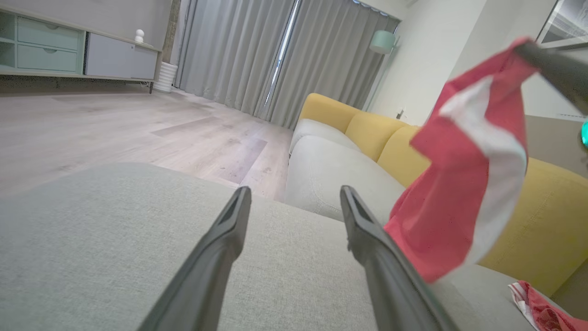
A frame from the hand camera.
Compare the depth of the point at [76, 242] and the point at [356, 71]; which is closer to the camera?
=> The point at [76, 242].
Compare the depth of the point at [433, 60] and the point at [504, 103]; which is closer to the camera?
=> The point at [504, 103].
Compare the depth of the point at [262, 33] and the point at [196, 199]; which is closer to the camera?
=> The point at [196, 199].
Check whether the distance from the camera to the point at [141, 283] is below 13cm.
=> No.
